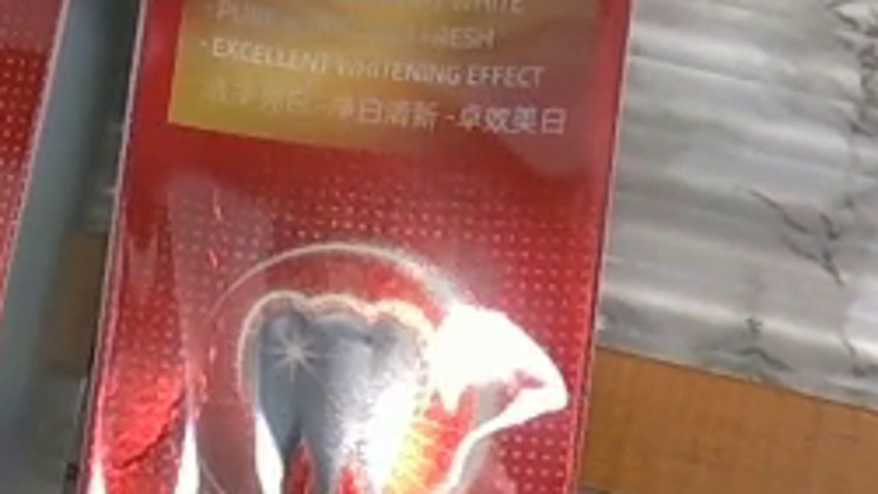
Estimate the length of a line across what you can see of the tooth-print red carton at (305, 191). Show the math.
True size ≈ 5.4 cm
Edges: (126, 167), (601, 231)
Size in the image = sqrt((601 - 126)^2 + (231 - 167)^2) = 479 px
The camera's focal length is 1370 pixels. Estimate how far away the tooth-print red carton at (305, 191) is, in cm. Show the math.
Distance = focal length * true size / size in the image = 1370 * 5.4 / 479 = 15.4 cm
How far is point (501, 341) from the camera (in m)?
0.151
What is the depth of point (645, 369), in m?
0.189
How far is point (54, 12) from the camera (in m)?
0.159
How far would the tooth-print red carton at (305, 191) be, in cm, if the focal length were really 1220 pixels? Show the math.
Distance = focal length * true size / size in the image = 1220 * 5.4 / 479 = 13.8 cm
